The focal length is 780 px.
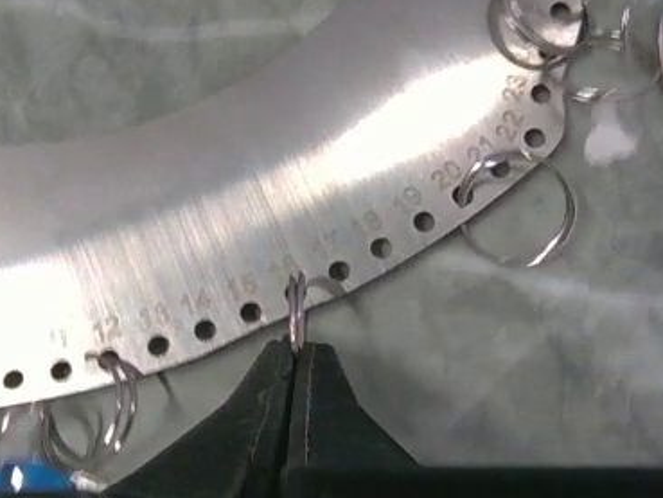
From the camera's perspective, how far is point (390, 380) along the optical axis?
154 mm

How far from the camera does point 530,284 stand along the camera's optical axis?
0.157 m

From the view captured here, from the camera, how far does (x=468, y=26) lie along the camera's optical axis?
0.547 ft

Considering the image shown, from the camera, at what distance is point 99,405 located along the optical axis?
154 mm

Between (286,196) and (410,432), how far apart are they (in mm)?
53

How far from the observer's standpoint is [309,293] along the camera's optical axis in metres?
0.156

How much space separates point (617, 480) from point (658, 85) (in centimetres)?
14.9

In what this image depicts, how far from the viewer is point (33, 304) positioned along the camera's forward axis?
0.156m

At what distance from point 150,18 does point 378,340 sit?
84 mm

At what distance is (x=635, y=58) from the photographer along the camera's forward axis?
0.165m

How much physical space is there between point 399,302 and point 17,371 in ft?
0.255

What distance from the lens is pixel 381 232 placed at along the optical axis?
0.158m

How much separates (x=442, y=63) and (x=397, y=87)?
11 millimetres

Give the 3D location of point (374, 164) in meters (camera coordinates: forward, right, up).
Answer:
(0.161, 0.009, 0.017)

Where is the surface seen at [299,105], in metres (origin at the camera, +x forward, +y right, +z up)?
(0.164, -0.007, 0.030)

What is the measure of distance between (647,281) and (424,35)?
0.069 m

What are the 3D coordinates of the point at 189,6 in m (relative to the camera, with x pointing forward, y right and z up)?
(0.169, -0.031, 0.052)

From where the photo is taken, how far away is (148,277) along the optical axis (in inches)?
6.17
